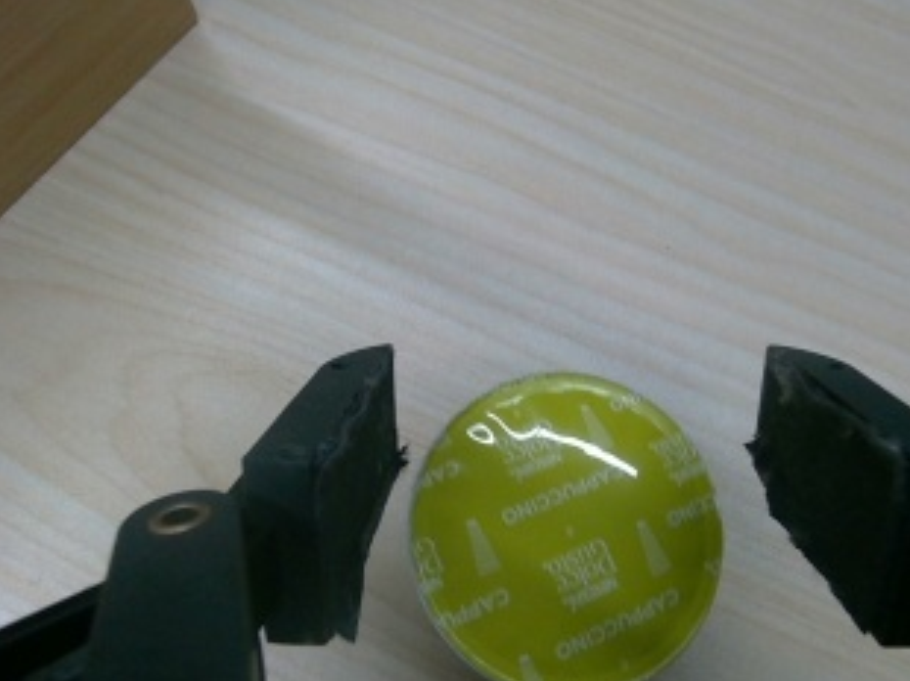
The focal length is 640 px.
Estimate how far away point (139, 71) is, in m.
0.174
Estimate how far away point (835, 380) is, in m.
0.081
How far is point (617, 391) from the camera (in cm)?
11.4
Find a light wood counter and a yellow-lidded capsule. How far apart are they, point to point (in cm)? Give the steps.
Light wood counter: at (720, 183), depth ≈ 18.2 cm
Yellow-lidded capsule: at (565, 538), depth ≈ 10.3 cm
Offset in the image plane ≈ 9.2 cm
Depth offset = 18.2 − 10.3 = 7.9 cm
Total distance = √(offset in the image plane² + depth offset²) = √(9.2² + 7.9²) = 12.1 cm
